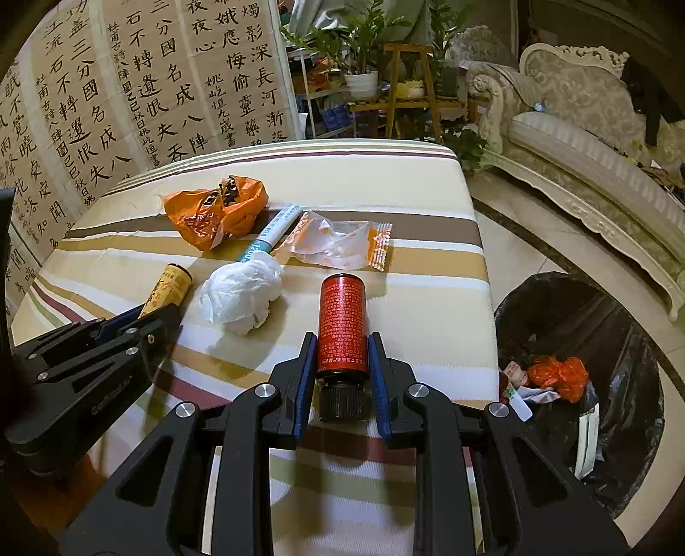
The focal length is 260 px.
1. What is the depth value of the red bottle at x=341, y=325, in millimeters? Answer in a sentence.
That's 114 mm.
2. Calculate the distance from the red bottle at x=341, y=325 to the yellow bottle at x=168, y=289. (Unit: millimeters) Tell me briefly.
Somewhere around 125 mm.
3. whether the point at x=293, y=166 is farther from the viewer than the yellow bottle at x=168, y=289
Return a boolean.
True
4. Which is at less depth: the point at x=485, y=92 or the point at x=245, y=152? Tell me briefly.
The point at x=245, y=152.
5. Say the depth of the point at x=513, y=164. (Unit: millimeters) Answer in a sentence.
The point at x=513, y=164 sits about 1155 mm away.
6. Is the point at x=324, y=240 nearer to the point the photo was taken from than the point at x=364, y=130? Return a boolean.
True
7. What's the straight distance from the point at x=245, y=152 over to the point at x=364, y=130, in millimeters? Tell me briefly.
1233 mm
